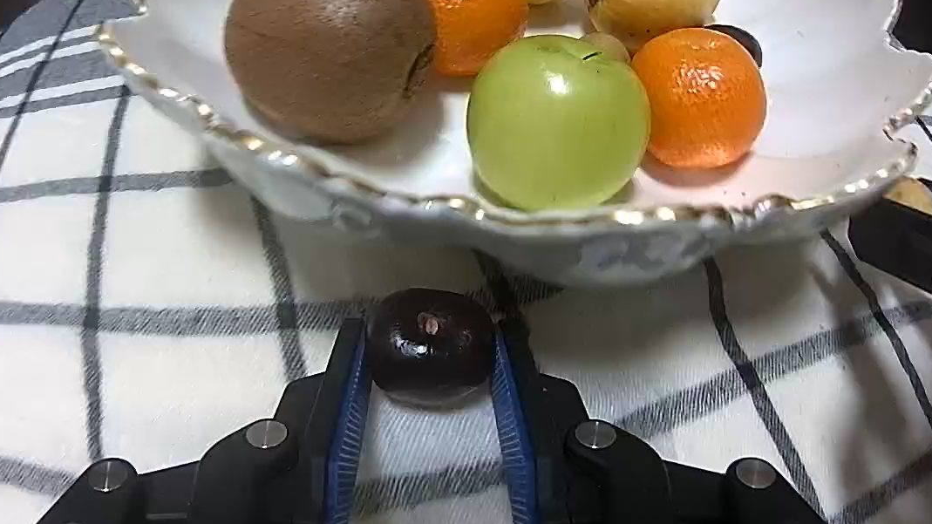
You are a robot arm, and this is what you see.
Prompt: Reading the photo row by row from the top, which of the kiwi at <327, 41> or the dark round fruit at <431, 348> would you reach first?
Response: The kiwi.

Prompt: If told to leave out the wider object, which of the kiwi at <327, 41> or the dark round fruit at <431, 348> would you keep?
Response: The dark round fruit.

